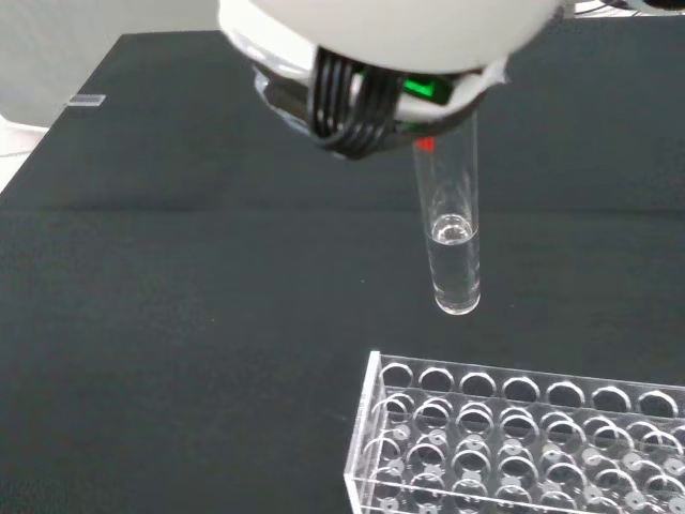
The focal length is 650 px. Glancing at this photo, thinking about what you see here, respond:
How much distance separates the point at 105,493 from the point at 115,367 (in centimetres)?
10.1

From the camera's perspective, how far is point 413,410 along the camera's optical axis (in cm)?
44.2

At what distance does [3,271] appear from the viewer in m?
0.59

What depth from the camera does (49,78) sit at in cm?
107.8

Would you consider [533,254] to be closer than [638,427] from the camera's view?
No

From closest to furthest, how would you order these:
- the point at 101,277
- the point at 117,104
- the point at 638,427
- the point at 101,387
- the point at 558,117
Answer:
the point at 638,427 < the point at 101,387 < the point at 101,277 < the point at 558,117 < the point at 117,104

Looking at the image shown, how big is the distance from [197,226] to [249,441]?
9.06 inches

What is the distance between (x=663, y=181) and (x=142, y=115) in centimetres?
53.9

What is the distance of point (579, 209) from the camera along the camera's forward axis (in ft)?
1.84

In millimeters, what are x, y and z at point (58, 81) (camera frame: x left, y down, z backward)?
(469, -288, -1078)

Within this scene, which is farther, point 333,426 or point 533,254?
point 533,254

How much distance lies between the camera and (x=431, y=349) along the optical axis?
1.580 ft

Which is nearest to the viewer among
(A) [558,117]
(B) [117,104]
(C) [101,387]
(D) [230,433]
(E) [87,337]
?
(D) [230,433]

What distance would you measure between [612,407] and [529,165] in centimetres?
26.0

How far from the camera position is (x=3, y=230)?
2.066ft

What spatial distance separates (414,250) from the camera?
552 millimetres

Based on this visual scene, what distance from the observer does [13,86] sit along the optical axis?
3.603 feet

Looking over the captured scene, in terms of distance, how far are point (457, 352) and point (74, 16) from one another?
0.82 meters

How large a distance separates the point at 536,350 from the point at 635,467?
0.10 metres

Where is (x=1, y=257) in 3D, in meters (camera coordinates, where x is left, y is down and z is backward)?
(0.314, 0.000, -0.604)

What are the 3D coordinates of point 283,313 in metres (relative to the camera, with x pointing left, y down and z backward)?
(0.050, 0.044, -0.521)

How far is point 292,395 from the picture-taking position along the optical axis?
18.42 inches
